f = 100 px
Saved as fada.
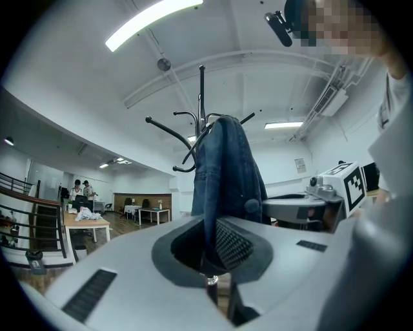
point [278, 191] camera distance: 3.06 meters
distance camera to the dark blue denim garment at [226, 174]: 0.11 meters
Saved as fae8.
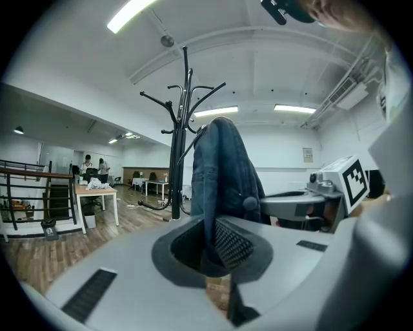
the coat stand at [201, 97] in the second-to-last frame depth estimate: 0.34 meters
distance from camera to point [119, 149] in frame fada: 1.89 meters
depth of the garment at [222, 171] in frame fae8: 0.11 meters
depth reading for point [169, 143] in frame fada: 3.60 meters
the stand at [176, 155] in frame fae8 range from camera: 0.34 meters
